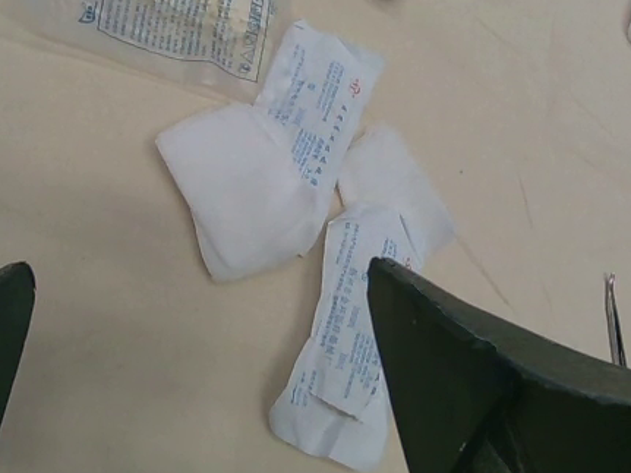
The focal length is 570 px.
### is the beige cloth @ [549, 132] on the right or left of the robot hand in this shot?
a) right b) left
a)

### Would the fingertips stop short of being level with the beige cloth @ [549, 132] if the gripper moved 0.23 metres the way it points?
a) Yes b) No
b)

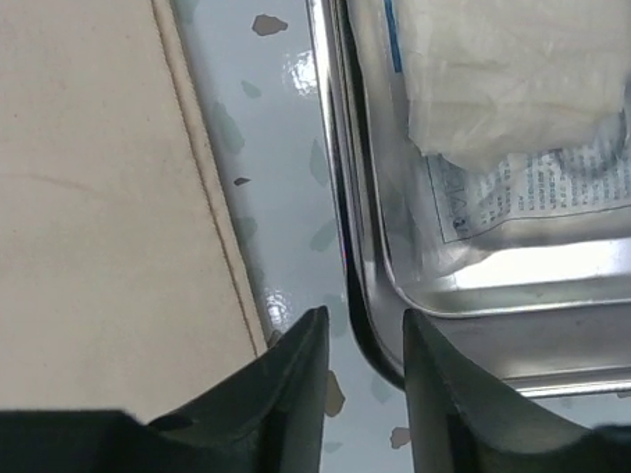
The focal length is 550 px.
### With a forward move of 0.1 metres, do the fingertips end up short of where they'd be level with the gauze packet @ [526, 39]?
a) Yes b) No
b)

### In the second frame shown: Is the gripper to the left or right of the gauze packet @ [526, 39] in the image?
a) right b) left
b)

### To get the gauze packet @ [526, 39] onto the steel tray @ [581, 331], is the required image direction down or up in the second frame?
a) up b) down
b)

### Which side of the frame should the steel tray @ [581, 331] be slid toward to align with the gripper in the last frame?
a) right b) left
b)

